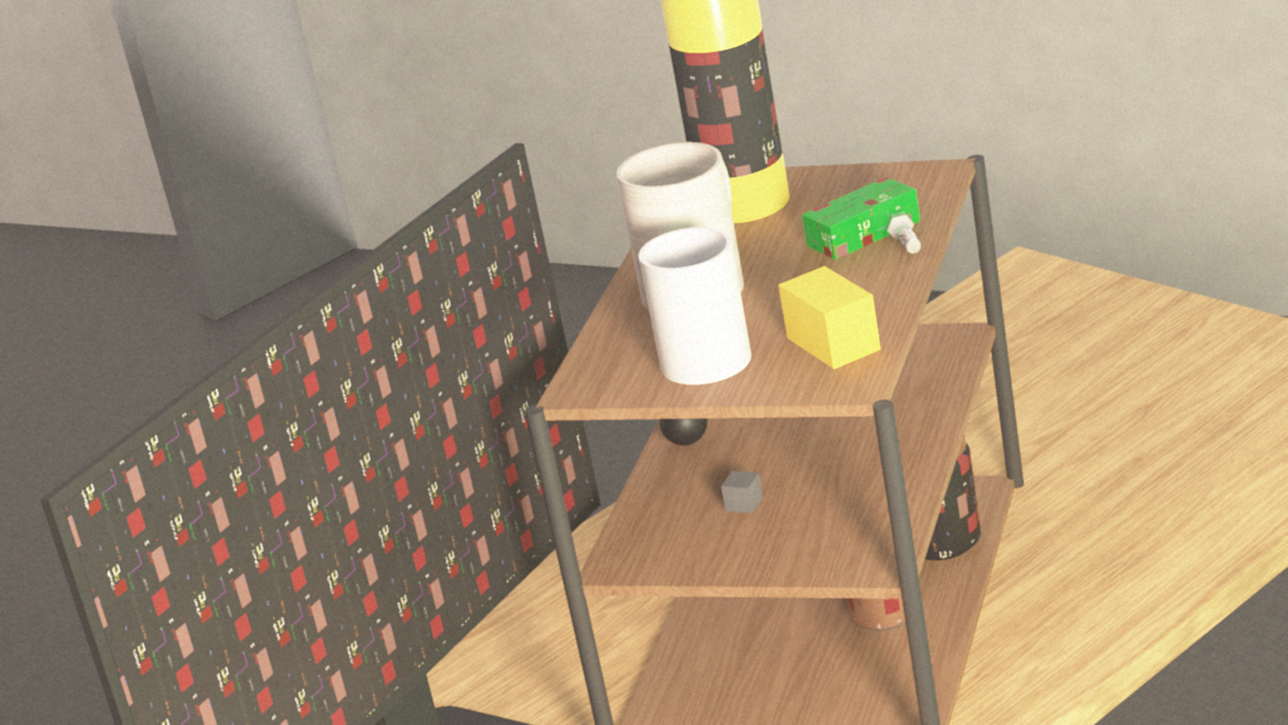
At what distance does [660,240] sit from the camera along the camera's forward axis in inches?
73.56

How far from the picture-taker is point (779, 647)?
6.862 feet

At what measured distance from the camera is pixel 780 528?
1.959 meters

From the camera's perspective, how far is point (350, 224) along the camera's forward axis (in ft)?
16.059

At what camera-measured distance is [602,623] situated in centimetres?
218.5

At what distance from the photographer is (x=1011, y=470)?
2251mm

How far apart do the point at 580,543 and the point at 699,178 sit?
0.505 meters

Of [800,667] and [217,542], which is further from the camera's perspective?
[800,667]

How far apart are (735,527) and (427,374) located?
26.8 centimetres

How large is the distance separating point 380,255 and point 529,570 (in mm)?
333

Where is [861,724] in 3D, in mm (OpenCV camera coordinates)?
(168, 279, 1981)

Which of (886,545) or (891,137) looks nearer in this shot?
(886,545)

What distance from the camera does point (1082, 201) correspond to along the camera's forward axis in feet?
13.549

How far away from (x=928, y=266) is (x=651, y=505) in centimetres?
28.8

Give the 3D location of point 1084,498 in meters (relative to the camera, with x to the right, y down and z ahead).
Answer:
(0.382, 0.118, 2.226)

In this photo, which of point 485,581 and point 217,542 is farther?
point 485,581

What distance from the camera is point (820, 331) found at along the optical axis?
72.49 inches
